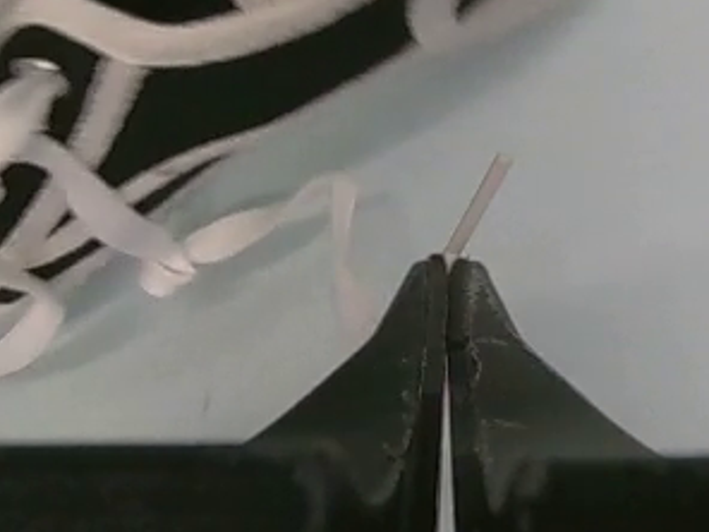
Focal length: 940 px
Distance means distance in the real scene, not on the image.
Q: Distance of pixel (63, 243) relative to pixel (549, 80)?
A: ~11.7 cm
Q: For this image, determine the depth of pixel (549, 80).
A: ~21.8 cm
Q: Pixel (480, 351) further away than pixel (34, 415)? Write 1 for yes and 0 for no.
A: 0
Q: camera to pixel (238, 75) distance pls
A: ~17.1 cm
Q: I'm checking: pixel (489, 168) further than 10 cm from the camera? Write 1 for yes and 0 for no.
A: 1
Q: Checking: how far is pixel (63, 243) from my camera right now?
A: ~21.5 cm
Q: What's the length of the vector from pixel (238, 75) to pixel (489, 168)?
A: ~8.0 cm
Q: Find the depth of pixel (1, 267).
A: ~22.0 cm
